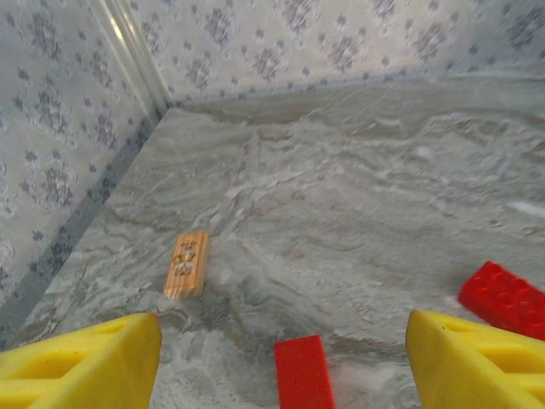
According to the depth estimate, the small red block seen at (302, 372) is 191mm from the camera.
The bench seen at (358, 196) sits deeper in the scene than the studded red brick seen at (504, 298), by 117mm.
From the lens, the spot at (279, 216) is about 326mm away.
